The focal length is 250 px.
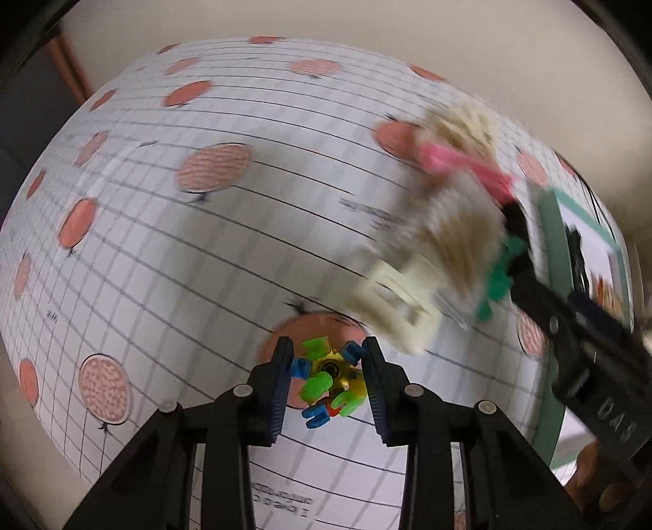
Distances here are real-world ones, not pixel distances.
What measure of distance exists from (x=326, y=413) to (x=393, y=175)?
18.2 cm

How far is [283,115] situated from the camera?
0.208 m

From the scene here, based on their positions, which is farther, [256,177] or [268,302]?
[256,177]

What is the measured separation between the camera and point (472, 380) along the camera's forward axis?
14.8 centimetres

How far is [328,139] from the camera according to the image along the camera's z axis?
0.657ft

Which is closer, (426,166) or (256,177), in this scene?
(426,166)

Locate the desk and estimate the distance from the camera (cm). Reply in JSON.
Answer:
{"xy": [162, 265], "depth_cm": 15.9}

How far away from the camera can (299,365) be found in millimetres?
103

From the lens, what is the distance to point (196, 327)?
14.9cm

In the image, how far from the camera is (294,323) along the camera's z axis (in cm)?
15.4

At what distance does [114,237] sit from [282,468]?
229 millimetres

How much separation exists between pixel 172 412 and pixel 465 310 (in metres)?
0.166

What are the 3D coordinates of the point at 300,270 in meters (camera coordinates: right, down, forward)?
(-0.016, -0.007, 0.164)

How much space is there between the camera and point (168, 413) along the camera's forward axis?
6.1 cm

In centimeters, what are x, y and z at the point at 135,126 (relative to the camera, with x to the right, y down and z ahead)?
(-24.4, -19.8, 20.6)

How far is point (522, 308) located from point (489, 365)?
8.1 centimetres

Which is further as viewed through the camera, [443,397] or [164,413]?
[443,397]

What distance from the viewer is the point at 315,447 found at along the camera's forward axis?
132 mm
